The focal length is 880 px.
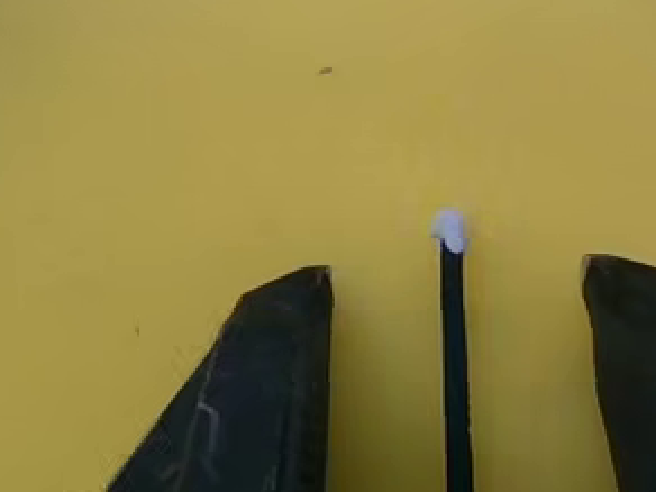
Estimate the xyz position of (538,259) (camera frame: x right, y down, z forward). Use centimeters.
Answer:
(2.5, 0.2, 10.3)

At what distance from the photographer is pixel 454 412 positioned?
0.093 metres

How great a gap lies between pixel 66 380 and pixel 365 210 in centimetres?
3.9

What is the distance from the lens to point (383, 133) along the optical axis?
11.5cm

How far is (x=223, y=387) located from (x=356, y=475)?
22 millimetres

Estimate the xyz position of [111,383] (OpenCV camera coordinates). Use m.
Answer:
(-0.022, 0.014, 0.093)

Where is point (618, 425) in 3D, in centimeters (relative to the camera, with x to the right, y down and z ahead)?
(2.9, 1.8, 8.7)

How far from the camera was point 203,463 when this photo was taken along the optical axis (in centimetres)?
6.6

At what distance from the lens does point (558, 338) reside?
0.322ft

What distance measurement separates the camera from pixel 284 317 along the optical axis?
83mm

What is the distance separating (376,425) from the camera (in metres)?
0.092

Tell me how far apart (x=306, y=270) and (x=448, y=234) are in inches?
0.72

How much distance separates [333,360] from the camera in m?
0.096

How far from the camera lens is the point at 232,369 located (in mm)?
76

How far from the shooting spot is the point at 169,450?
69 millimetres
